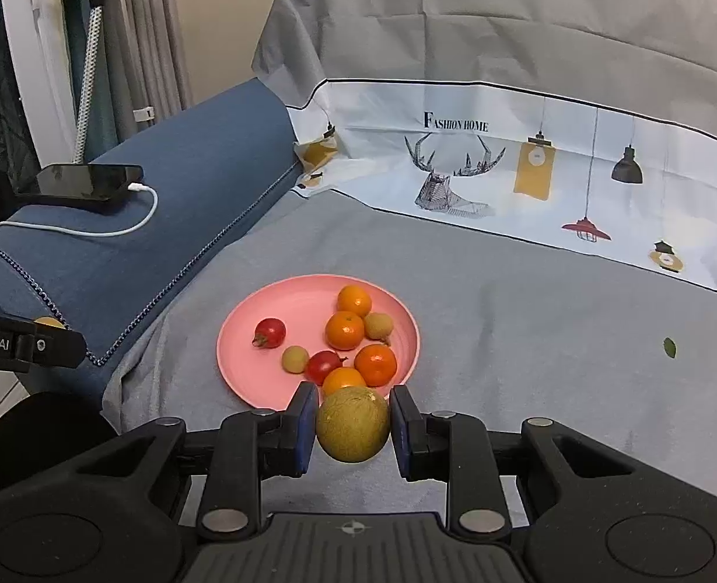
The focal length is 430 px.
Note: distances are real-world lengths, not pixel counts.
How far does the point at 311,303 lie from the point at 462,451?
0.41 metres

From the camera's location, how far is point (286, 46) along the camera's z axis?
2.315 ft

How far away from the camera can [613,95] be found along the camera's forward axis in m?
0.58

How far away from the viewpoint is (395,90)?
2.300 feet

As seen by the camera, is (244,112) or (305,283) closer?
(305,283)

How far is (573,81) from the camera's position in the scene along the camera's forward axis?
0.59 metres

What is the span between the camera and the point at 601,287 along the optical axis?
1.641ft

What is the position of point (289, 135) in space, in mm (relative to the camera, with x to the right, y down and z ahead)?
(-114, -259, 687)

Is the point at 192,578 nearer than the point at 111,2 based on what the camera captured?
Yes

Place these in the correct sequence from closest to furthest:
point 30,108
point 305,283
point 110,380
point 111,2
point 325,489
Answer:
1. point 325,489
2. point 110,380
3. point 305,283
4. point 111,2
5. point 30,108

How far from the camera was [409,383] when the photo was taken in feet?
1.32

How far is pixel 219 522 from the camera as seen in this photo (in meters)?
0.06

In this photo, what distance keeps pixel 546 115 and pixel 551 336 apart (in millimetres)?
402

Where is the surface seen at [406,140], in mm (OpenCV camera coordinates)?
(86, -270, 748)

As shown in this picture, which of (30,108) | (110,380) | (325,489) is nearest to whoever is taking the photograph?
(325,489)

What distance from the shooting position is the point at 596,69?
1.888 ft

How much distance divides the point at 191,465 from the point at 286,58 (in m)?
0.79

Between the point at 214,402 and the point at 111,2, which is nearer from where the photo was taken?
the point at 214,402

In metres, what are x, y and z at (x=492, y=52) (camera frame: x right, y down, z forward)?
(0.221, -0.394, 0.620)

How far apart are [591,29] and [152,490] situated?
0.79 m

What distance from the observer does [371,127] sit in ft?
2.45

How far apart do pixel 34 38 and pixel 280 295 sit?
1.02 meters

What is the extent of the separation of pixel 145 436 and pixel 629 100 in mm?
787
